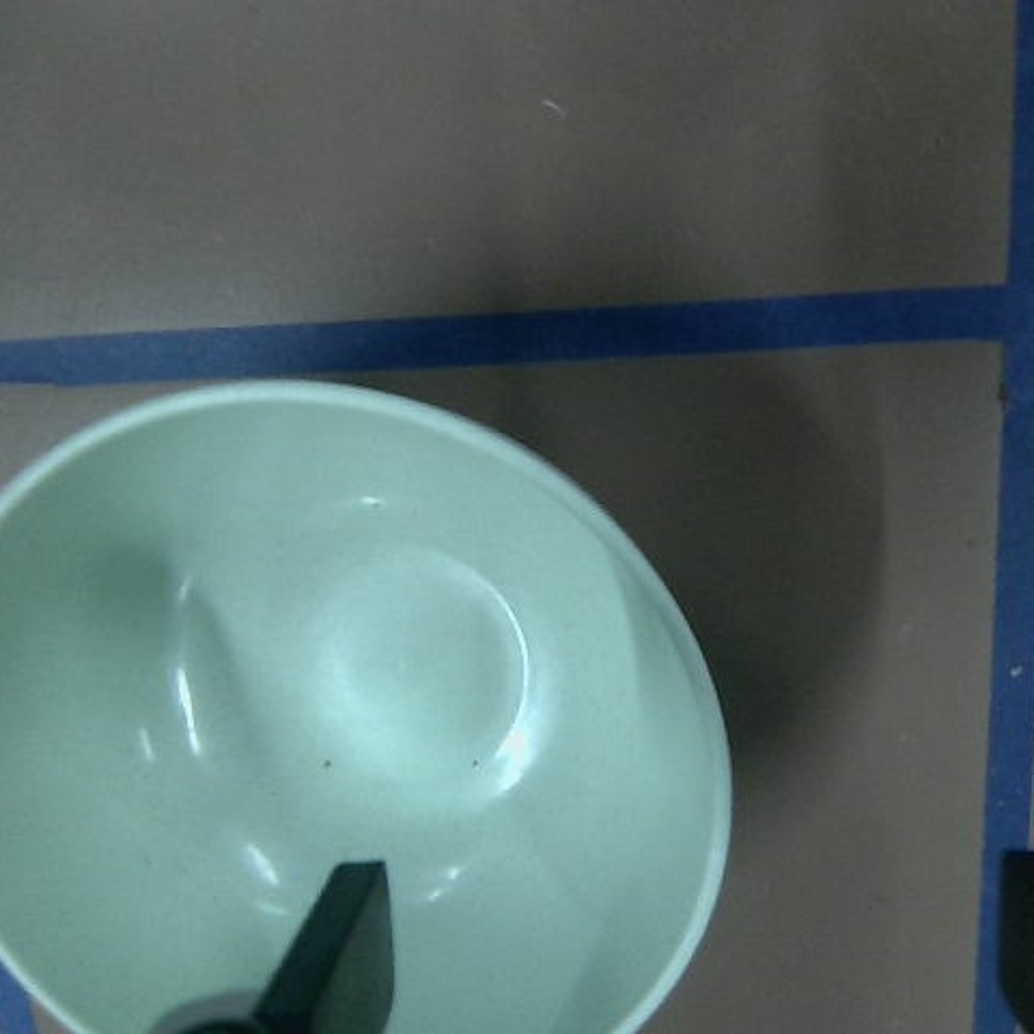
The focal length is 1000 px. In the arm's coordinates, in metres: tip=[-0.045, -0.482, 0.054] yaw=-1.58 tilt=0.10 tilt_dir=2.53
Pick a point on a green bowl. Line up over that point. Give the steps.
Green bowl: pixel (272, 634)
Where the gripper would land: (687, 863)
Offset right in the image ≈ -0.085 m
Offset up in the image ≈ 0.025 m
Image right, in the arm's axes = (cos(yaw), sin(yaw)) = (cos(-1.58), sin(-1.58)) = (-0.009, -1.000)
Image up, in the arm's axes = (-sin(yaw), cos(yaw)) = (1.000, -0.009)
Move = offset right × image right + offset up × image up = -0.085 × (-0.009, -1.000) + 0.025 × (1.000, -0.009) = (0.026, 0.085) m
New position = tip + move = (-0.045, -0.482) + (0.026, 0.085) = (-0.019, -0.397) m
Distance to move = √(0.026² + 0.085²) = 0.089 m
Lined up before moving (within 0.02 m)? 0.089 ≥ 0.02, so no
